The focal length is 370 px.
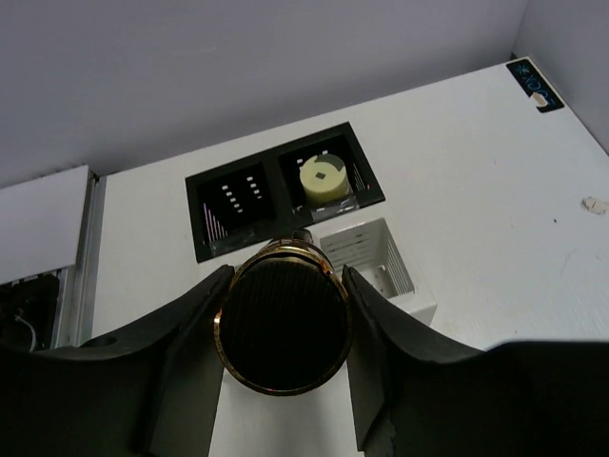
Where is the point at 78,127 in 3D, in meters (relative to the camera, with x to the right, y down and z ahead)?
(-0.350, -0.166, 0.571)

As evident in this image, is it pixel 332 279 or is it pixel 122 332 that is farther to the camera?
pixel 332 279

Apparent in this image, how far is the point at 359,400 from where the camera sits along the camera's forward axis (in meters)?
0.106

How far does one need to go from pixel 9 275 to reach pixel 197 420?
24.15 inches

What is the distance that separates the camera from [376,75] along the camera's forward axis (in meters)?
0.592

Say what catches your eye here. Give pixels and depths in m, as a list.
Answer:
- white slatted box [376, 262]: 0.414 m
- black stand [276, 195]: 0.370 m

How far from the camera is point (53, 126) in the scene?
56.1cm

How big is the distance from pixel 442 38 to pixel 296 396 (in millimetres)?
542

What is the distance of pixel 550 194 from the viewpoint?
1.488 ft

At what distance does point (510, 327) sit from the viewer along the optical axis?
1.292 ft

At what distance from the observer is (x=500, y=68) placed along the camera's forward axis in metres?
0.563

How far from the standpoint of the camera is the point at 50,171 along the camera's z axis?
63.6 cm

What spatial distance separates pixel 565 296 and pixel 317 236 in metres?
0.283

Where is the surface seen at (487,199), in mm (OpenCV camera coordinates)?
(230, -44, 467)

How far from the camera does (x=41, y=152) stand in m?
0.599

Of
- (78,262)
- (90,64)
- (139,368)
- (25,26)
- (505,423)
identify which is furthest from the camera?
(78,262)

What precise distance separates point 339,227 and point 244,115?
1.163 feet

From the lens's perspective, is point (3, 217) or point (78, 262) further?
point (3, 217)
